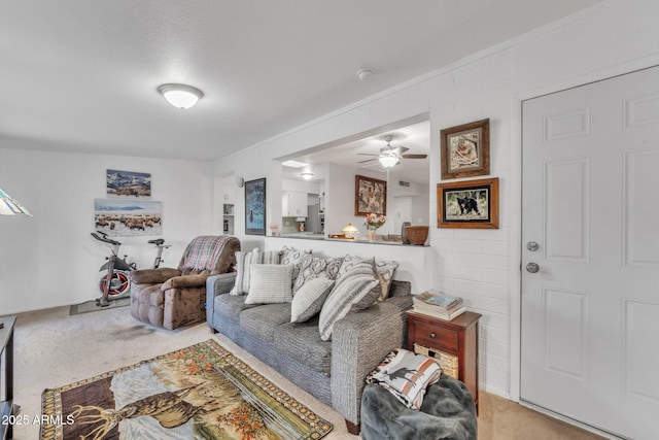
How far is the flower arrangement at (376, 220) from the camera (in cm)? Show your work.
Edges: (364, 221), (386, 221)
Physical size ≈ 22.9 cm
Apparent size = 386 − 364 = 22 px
Focal length ≈ 290 px
Distance = focal length × physical size ÷ apparent size = 290 × 22.9 ÷ 22 = 301.9 cm
